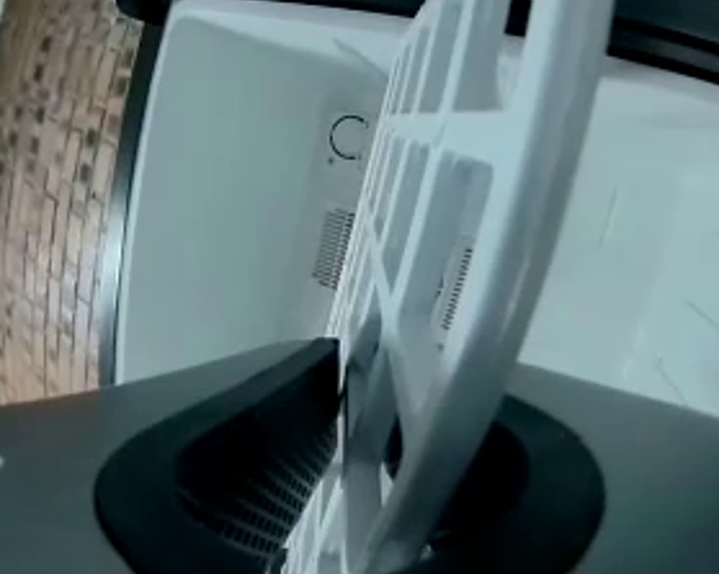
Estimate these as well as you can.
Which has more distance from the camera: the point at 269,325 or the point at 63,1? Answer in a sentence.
Checking the point at 63,1 against the point at 269,325, the farther from the camera turns out to be the point at 63,1.
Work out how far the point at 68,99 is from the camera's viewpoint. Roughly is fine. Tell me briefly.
The camera depth at the point at 68,99 is 69 centimetres.
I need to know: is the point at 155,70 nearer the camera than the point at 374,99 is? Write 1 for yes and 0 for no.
1
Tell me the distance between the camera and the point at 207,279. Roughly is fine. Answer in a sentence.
Looking through the camera, the point at 207,279 is about 31 centimetres away.
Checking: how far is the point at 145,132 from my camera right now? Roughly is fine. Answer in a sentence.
The point at 145,132 has a depth from the camera of 21 centimetres.
